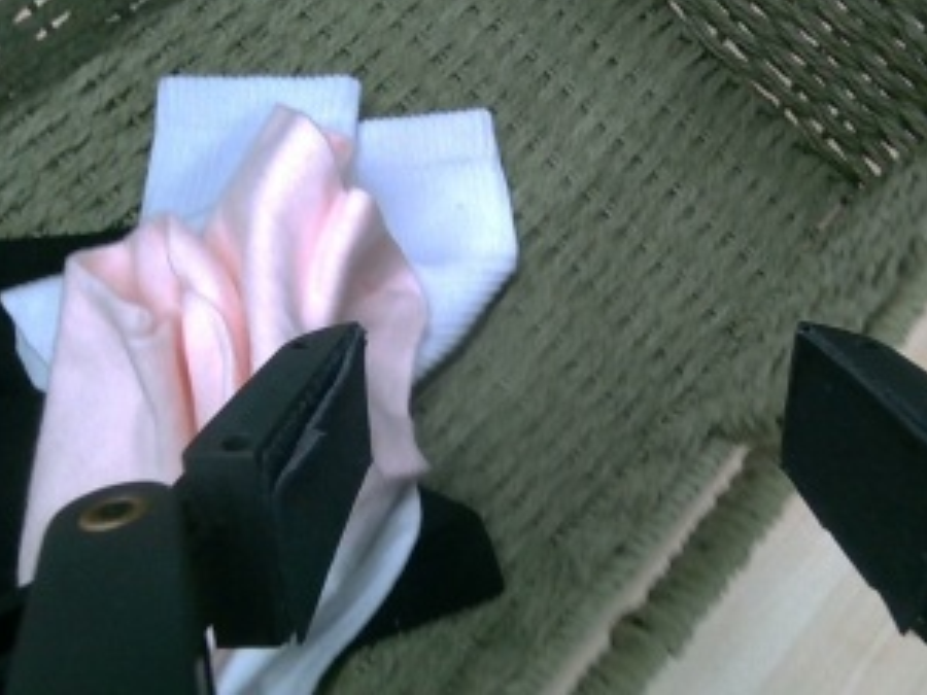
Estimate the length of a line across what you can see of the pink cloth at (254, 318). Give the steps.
True span ≈ 10.1 cm
Opposite edges: (52, 370), (414, 277)
Apparent span = sqrt((414 - 52)^2 + (370 - 277)^2) = 374 px
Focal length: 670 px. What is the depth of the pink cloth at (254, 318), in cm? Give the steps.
Distance = focal length * true span / apparent span = 670 * 10.1 / 374 = 18.1 cm
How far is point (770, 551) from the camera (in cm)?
24.2
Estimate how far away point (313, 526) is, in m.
0.08
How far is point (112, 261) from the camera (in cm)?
18.7
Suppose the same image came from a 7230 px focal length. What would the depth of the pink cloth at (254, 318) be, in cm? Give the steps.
Distance = focal length * true span / apparent span = 7230 * 10.1 / 374 = 195.2 cm
